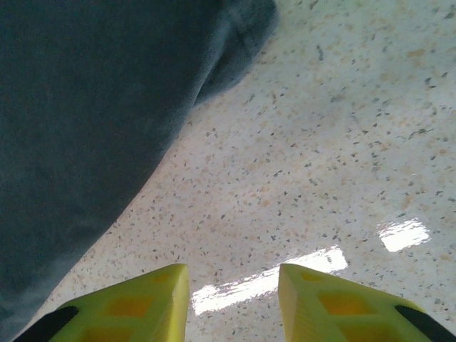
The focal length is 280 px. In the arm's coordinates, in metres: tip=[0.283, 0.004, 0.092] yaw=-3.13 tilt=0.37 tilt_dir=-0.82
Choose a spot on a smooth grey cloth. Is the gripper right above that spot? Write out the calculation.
Smooth grey cloth: pixel (103, 78)
Going straight down, the gripper lands at: (266, 206)
Error right in the picture ≈ -0.098 m
Error up in the picture ≈ 0.078 m
Picture right, in the arm's axes = (cos(yaw), sin(yaw)) = (cos(-3.13), sin(-3.13)) = (-1.000, -0.012)
Picture up, in the arm's axes = (-sin(yaw), cos(yaw)) = (0.012, -1.000)
Move = error right * picture right + error up * picture up = -0.098 * (-1.000, -0.012) + 0.078 * (0.012, -1.000) = (0.099, -0.077) m
New position = tip + move = (0.283, 0.004) + (0.099, -0.077) = (0.382, -0.073) m
Length of the move = sqrt(0.099^2 + (-0.077)^2) = 0.125 m
Lined up (within 0.02 m)? 0.125 >= 0.02, so no
